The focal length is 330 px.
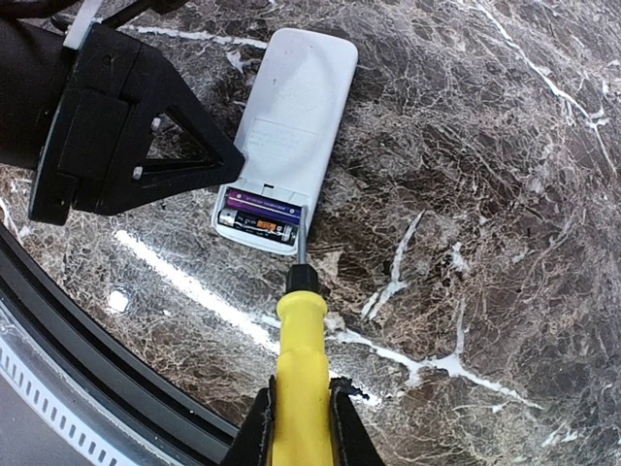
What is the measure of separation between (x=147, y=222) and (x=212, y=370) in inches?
4.02

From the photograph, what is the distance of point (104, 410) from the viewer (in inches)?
7.66

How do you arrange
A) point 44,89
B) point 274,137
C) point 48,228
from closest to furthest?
point 44,89 < point 274,137 < point 48,228

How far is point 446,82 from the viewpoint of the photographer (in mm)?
190

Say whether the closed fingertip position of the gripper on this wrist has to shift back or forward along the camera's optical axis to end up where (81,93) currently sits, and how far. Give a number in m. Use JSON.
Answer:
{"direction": "back", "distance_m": 0.017}

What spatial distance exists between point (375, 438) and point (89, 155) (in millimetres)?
222

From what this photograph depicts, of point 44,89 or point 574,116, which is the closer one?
point 44,89

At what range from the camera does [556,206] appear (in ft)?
0.61

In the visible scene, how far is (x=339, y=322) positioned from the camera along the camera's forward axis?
191mm

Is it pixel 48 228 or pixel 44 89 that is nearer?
pixel 44 89

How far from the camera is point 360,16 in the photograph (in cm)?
19.3

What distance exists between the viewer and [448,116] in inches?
7.47

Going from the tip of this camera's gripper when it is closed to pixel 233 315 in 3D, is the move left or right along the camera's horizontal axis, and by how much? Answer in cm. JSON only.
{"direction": "left", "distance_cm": 4.1}

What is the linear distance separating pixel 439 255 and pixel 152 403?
8.37 inches

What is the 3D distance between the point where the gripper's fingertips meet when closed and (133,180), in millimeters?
105

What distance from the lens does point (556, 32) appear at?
0.19 meters

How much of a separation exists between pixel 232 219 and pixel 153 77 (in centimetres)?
9.3

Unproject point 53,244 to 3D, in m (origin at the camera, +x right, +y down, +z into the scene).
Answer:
(-0.184, 0.008, 0.200)

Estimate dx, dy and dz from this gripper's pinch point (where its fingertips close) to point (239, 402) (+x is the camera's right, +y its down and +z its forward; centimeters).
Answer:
(-4.0, 5.6, 9.9)

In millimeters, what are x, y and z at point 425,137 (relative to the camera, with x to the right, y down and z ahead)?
(77, -59, 190)

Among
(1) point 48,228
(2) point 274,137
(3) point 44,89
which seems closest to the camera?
(3) point 44,89

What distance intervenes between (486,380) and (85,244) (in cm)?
29.0

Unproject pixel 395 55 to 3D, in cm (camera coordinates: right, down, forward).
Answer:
(6.2, -11.7, 19.1)

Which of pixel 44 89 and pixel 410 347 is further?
pixel 410 347

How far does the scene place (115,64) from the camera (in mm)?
81

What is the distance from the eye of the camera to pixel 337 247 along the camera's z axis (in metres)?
0.19

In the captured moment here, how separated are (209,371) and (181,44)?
0.728 ft
